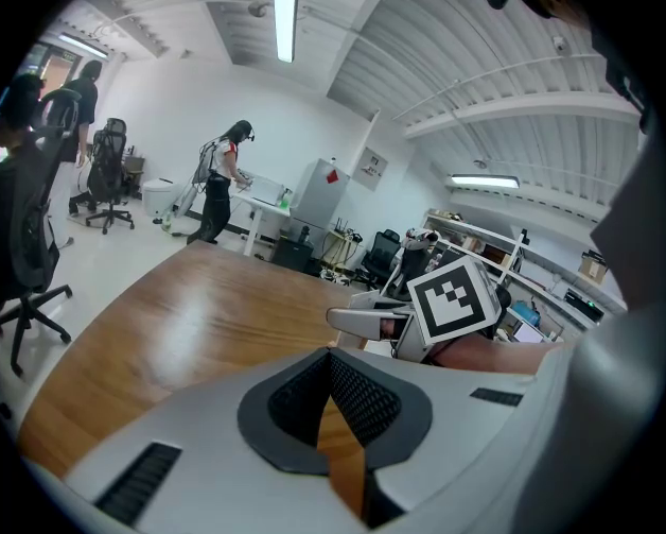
Which is closer to the camera if you compare pixel 294,225 and pixel 364,184? Return JSON. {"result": "pixel 294,225"}
How far away from the viewer does pixel 396,207 sit? Use feet. Round it. Return JSON. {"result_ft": 10}
From where this photo was taken, how far away is pixel 365,248? Use feet. Round it. Return JSON. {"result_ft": 10}
Pixel 231,235 — depth? Use feet. Round it. Return JSON. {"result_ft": 7}
